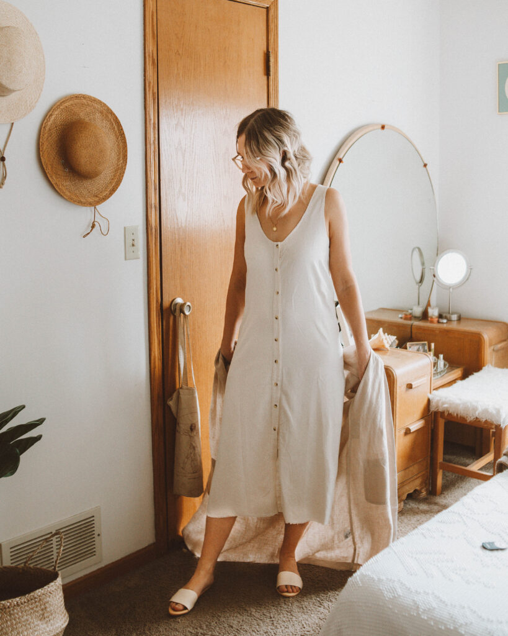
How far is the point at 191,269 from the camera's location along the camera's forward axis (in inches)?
86.1

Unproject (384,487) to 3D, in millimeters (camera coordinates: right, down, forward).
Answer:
(423, 549, 1913)

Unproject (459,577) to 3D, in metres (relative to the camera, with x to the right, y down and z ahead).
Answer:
(0.41, 0.52, 1.19)

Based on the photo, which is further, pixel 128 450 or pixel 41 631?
pixel 128 450

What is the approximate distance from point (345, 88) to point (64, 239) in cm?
161

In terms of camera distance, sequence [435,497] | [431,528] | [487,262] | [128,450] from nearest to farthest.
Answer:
[431,528]
[128,450]
[435,497]
[487,262]

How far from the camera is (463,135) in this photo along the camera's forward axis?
3320mm

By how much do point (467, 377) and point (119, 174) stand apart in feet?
6.29

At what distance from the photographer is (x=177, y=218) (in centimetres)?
212

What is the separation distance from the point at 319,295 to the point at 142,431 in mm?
798

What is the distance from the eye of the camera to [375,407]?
1.90 m

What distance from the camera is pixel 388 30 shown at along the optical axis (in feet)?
9.78

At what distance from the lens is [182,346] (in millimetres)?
2137

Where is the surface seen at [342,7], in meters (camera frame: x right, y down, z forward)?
(0.40, -1.41, 2.69)

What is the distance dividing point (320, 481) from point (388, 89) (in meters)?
2.09

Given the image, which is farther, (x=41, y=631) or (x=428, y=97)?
(x=428, y=97)

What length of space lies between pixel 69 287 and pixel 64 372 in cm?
26

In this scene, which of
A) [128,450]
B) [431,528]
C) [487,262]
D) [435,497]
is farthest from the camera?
[487,262]

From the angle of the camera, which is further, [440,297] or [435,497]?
[440,297]

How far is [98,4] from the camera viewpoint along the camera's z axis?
1826mm

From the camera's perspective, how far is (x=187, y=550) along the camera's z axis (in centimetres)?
219

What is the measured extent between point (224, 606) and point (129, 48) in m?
1.81

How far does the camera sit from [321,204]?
5.98 ft
